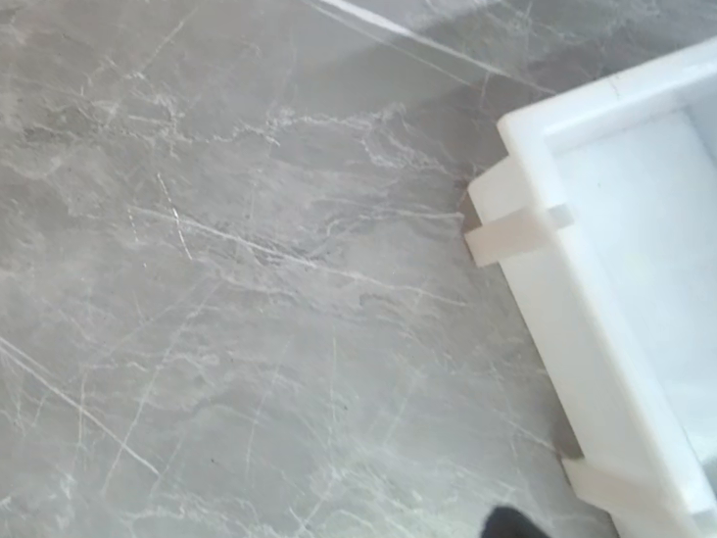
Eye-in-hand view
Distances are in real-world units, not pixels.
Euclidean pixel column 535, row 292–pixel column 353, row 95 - 0.110 metres
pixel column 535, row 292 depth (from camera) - 0.281 metres
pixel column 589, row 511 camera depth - 0.311 metres
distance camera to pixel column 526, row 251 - 0.264 metres
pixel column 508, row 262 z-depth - 0.296 metres
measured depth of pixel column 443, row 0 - 0.325 metres
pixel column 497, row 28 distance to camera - 0.327 metres
